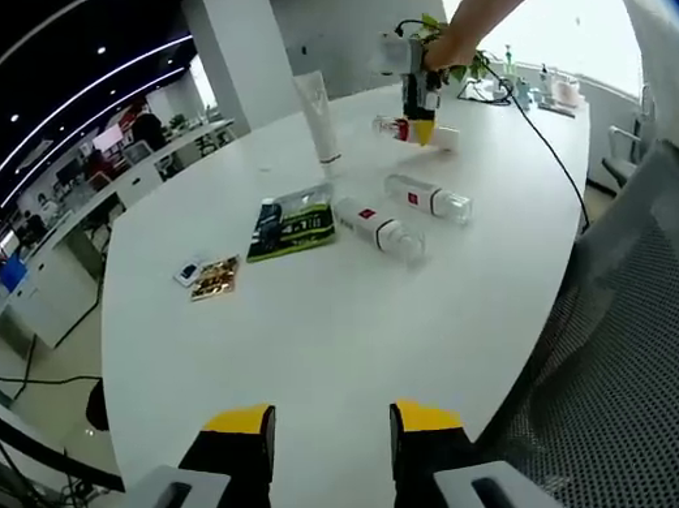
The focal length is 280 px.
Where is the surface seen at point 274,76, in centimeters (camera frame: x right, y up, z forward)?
(-65.8, 191.1, 242.7)

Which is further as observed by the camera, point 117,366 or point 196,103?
point 196,103

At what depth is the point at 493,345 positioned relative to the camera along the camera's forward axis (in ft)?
0.59

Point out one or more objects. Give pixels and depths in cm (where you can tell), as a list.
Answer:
- plant [475,69]: 87.5 cm
- pump bottle [394,125]: 41.8 cm
- white tube [317,113]: 38.9 cm
- green sachet [295,227]: 35.9 cm
- mesh chair [640,341]

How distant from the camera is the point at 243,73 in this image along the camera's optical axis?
7.219 ft

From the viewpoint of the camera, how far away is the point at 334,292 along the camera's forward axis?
261 mm

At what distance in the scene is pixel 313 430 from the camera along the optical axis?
16.3 centimetres

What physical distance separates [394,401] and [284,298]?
0.15 meters

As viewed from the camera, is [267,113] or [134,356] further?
[267,113]

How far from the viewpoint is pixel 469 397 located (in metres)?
0.15

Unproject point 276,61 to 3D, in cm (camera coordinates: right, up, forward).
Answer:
(-62.9, 207.4, 236.2)

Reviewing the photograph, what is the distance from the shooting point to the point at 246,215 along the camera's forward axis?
1.421 ft

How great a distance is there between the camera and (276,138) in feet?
2.69

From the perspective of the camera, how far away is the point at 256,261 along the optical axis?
329 mm

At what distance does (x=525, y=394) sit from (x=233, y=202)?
1.722 ft

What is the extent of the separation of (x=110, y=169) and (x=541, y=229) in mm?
4484

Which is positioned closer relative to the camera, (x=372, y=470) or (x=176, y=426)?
(x=372, y=470)

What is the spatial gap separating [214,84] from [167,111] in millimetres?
3338
